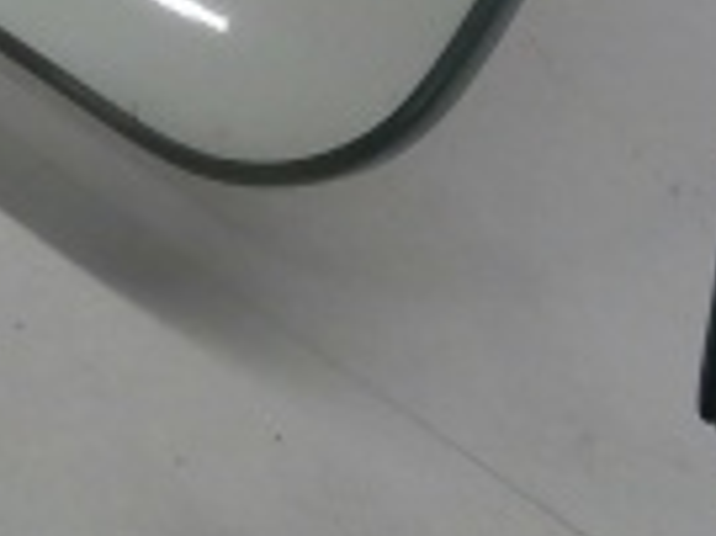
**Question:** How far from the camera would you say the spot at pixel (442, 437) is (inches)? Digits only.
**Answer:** 6.7

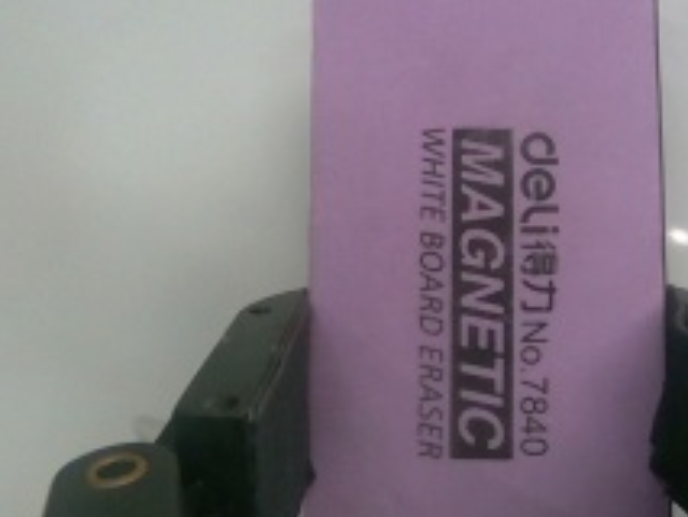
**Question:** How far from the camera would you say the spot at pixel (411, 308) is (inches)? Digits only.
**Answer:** 3.5

